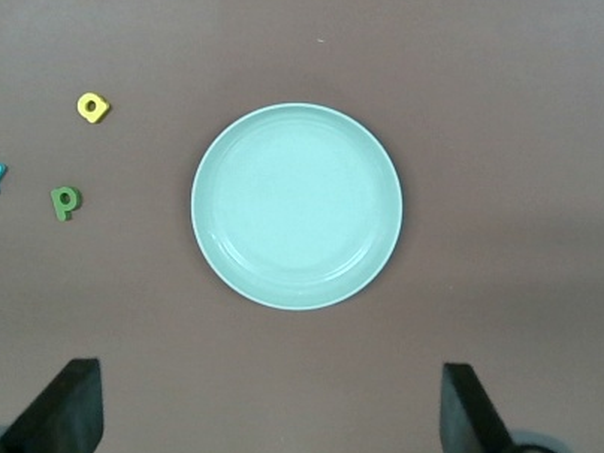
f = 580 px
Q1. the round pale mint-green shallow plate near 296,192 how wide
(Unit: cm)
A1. 19.8 cm

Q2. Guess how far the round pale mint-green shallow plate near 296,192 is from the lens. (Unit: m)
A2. 0.563 m

